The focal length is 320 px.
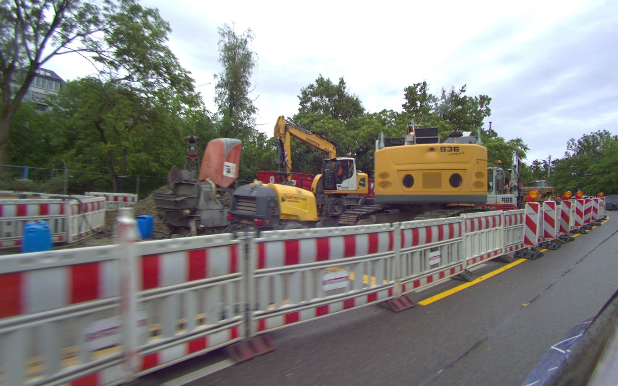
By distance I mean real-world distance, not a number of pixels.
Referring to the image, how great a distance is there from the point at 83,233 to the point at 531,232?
1124cm

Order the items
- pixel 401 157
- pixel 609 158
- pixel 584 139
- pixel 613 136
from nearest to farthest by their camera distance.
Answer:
pixel 401 157 → pixel 609 158 → pixel 613 136 → pixel 584 139

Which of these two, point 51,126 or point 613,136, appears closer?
point 51,126

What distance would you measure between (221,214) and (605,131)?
71.8m

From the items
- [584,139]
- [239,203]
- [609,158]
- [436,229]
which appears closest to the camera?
[436,229]

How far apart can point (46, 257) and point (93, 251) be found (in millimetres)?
787

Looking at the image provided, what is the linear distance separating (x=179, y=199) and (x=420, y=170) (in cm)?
625

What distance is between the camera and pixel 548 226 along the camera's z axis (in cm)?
896

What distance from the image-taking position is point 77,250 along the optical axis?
22.1ft

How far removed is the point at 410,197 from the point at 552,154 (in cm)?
6185

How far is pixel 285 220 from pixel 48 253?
485 centimetres

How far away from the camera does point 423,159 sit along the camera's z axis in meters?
8.38

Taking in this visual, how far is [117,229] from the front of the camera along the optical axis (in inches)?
404

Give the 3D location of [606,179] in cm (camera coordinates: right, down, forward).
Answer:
(4029, -126, 4265)

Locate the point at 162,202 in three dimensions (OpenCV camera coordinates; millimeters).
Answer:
(-3742, 338, 8419)

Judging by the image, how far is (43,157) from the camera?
1441 inches

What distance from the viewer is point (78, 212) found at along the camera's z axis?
318 inches

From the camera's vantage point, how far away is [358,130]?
28.2 meters

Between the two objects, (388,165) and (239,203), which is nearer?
(239,203)

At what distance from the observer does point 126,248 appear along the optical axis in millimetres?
7253

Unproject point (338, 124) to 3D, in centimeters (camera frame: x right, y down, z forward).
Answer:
(255, -470, 2400)

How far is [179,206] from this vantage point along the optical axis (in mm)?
8093

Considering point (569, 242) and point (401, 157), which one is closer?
point (401, 157)
